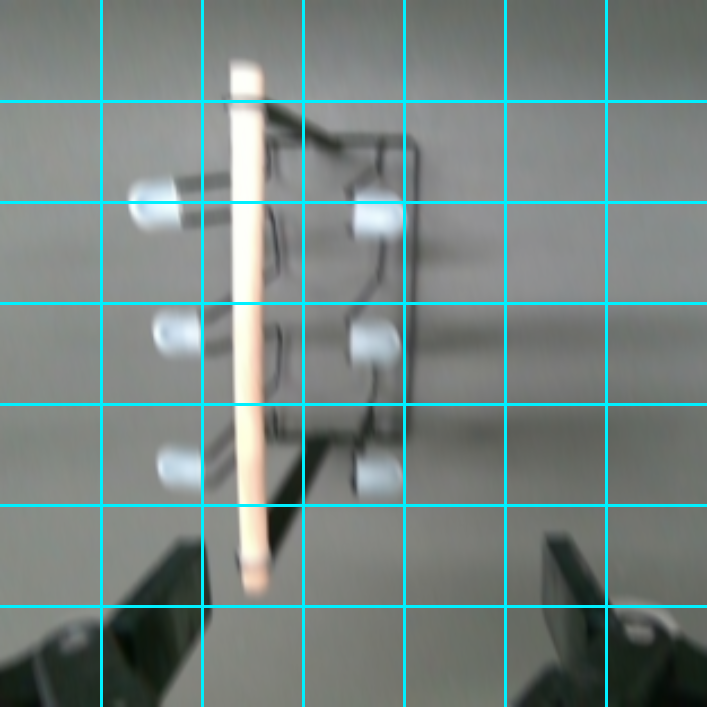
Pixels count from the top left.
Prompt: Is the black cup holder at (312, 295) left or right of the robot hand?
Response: Left.

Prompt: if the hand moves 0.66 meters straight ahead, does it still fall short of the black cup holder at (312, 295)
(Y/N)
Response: N.

